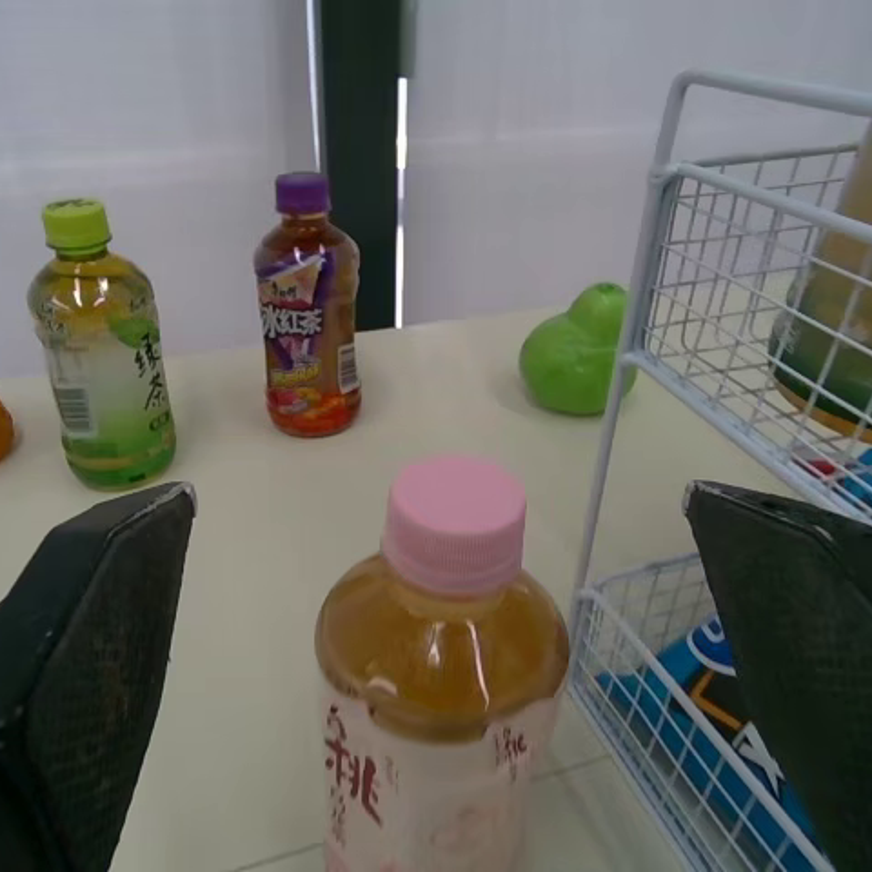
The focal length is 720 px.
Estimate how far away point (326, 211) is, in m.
0.407
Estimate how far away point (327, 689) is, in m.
0.170
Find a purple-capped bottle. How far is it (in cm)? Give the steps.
Position in the image: (304, 262)
Opposite edges: (305, 173), (309, 436)
Span in pixels = √((309 − 305)² + (436 − 173)²) = 263 px
True span ≈ 15.8 cm
Depth = focal length × true span ÷ span in pixels = 720 × 15.8 ÷ 263 = 43.3 cm
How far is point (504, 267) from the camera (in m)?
0.762
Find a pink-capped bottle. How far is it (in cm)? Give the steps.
Position in the image: (442, 644)
Opposite edges: (320, 663), (567, 663)
Span in pixels = 567 − 320 = 247 px
True span ≈ 5.7 cm
Depth = focal length × true span ÷ span in pixels = 720 × 5.7 ÷ 247 = 16.6 cm
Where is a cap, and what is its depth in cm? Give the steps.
Position in the image: (455, 527)
Opposite edges: (385, 520), (521, 530)
Span in pixels = √((521 − 385)² + (530 − 520)²) = 136 px
True span ≈ 2.8 cm
Depth = focal length × true span ÷ span in pixels = 720 × 2.8 ÷ 136 = 14.8 cm
